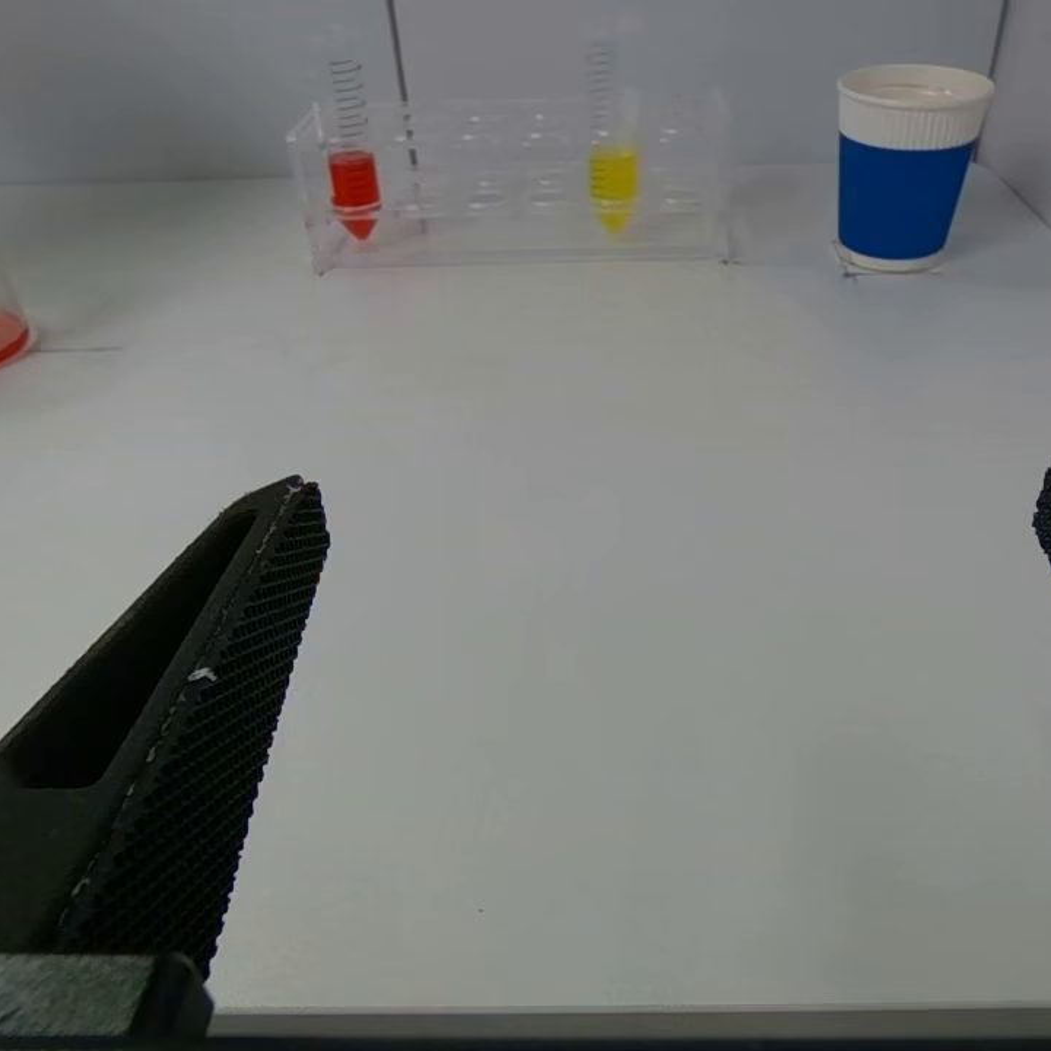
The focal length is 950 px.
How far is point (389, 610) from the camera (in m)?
0.32
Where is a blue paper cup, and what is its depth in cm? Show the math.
Location: (876, 231)
Edges: (915, 64), (915, 269)
Size in pixels = 269 − 64 = 205 px
Real size ≈ 11.1 cm
Distance from the camera = focal length × real size ÷ size in pixels = 950 × 11.1 ÷ 205 = 51.4 cm
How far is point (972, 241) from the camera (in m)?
0.55
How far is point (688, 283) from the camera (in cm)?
52.0
